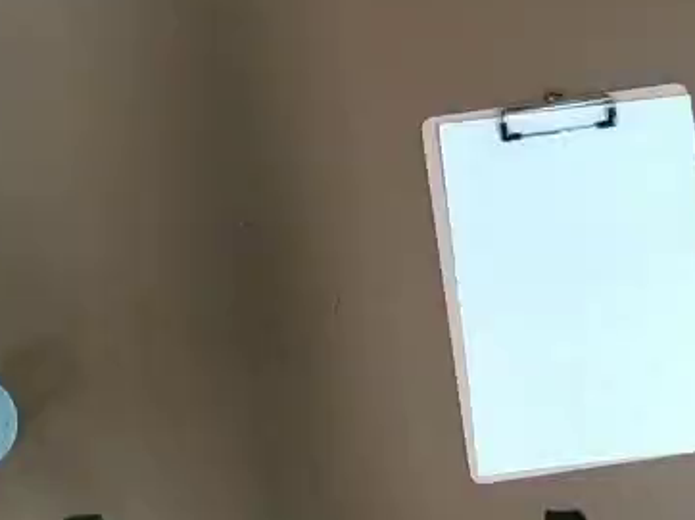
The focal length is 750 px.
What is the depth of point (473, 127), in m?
0.616
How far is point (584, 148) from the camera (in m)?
0.616
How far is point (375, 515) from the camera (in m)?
0.629
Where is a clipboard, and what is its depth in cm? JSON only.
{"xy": [569, 196], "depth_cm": 61.8}
